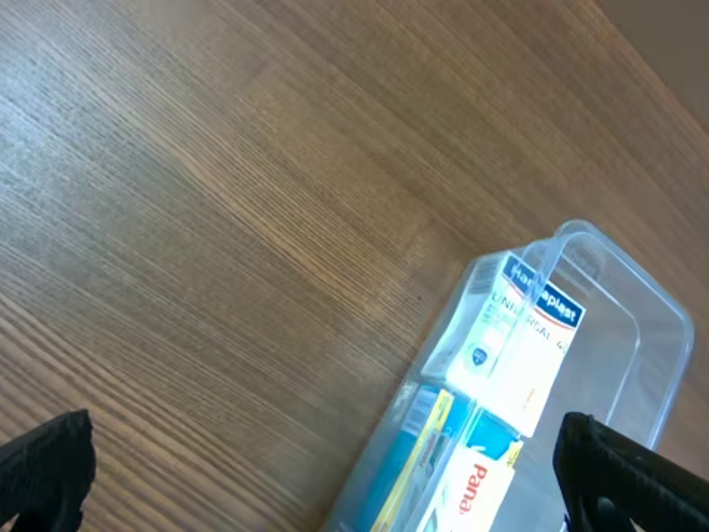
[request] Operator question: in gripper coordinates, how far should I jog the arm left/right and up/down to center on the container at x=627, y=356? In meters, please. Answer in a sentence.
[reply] To center the container at x=627, y=356 on the tool axis, the gripper moves 0.218m right and 0.139m down.
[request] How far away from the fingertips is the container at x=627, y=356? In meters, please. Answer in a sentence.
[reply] The straight-line distance between the gripper tips and the container at x=627, y=356 is 0.335m.
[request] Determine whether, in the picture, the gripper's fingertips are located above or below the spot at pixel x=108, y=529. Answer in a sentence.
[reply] In the picture, the gripper's fingertips are above the spot at pixel x=108, y=529.
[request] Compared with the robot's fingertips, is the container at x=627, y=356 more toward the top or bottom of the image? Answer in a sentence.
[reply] The container at x=627, y=356 is closer to the top edge than the robot's fingertips.
